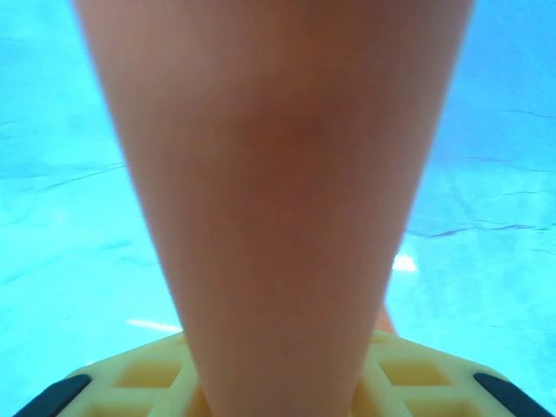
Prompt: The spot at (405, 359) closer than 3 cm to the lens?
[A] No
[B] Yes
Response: A

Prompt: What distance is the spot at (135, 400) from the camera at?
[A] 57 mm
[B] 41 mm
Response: A

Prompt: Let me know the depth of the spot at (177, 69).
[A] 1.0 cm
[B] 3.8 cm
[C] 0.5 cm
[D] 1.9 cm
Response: B

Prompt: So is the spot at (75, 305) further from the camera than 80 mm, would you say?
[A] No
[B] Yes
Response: B

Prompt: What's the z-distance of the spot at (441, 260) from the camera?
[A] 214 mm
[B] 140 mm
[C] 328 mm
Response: B

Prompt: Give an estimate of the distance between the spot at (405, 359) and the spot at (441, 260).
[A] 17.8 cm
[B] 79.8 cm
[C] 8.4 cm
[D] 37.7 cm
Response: C

